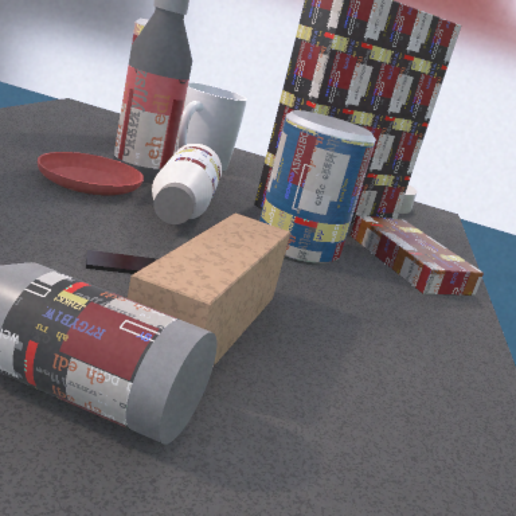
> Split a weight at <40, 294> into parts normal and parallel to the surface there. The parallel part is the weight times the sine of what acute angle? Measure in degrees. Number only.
27
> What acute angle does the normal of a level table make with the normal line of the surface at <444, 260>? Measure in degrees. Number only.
0
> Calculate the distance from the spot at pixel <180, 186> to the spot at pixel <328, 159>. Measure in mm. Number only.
114
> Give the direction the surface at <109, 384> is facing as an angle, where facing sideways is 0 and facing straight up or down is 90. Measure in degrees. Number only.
9
